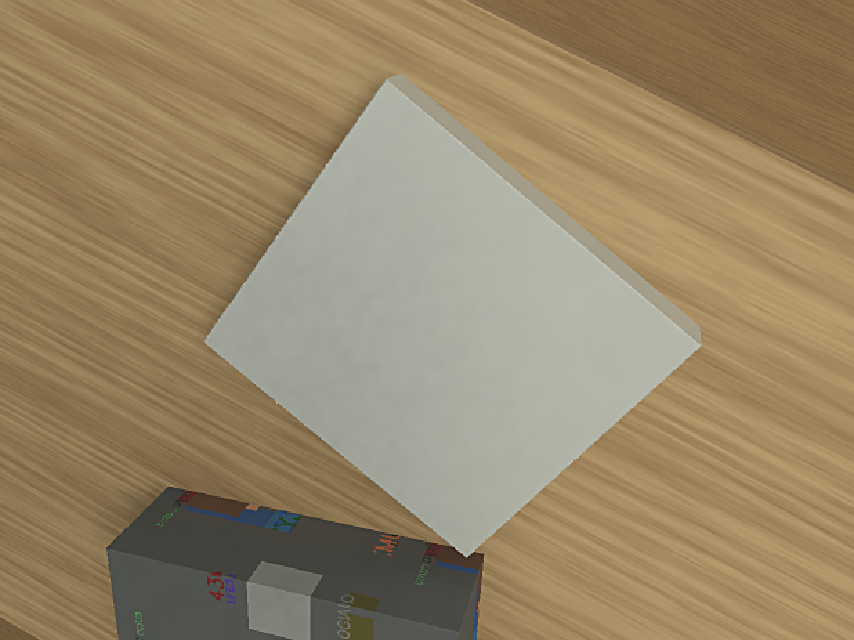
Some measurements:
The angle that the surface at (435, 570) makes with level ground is 90°.
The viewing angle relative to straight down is 27°.
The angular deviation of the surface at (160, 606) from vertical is 90°.
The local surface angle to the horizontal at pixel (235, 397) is 0°.
